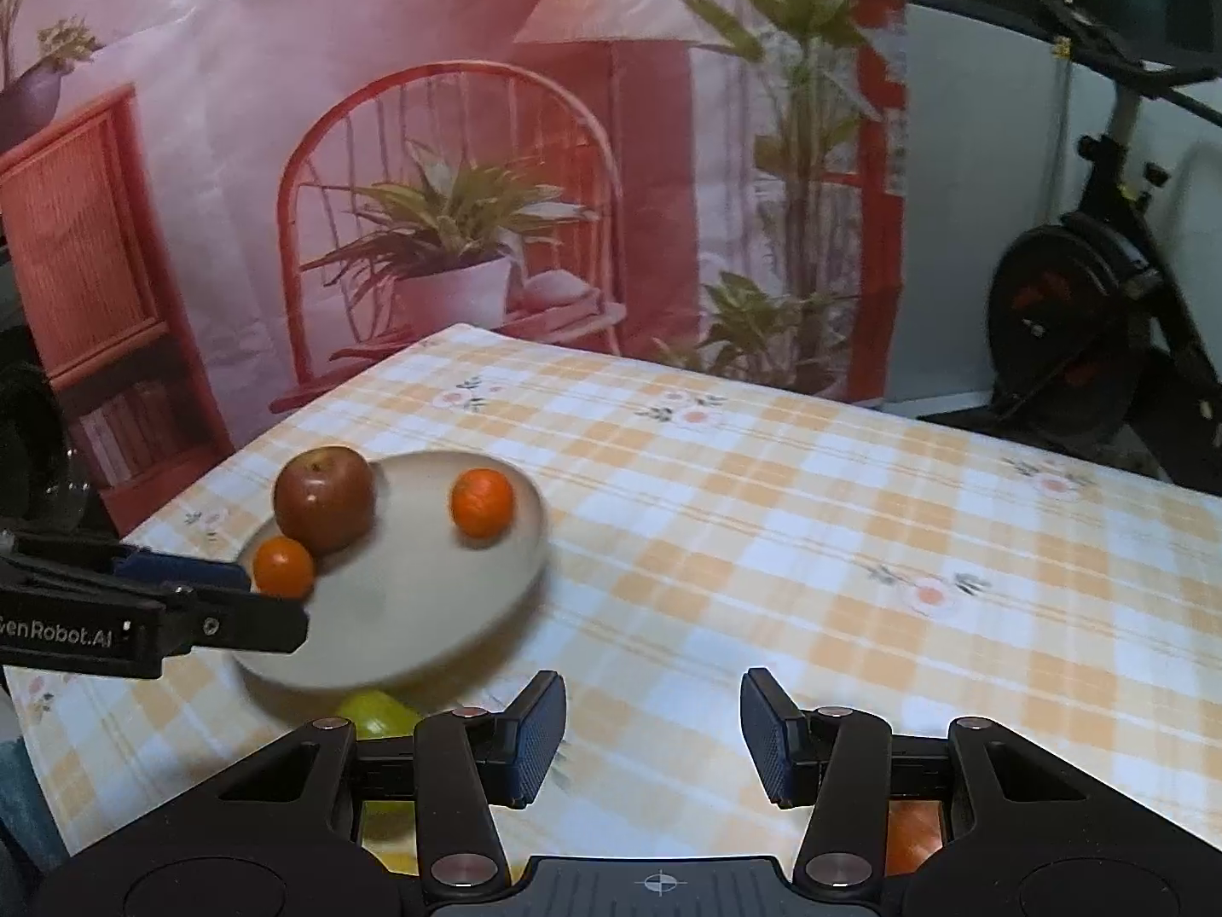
d(the orange at pixel <480, 497>, the orange-and-white checked cloth at pixel <1172, 640>) (cm): 39.9
the orange at pixel <480, 497> span across (cm): 3.7
the plate camera distance (cm): 32.7
measured depth of the red apple (cm): 32.8
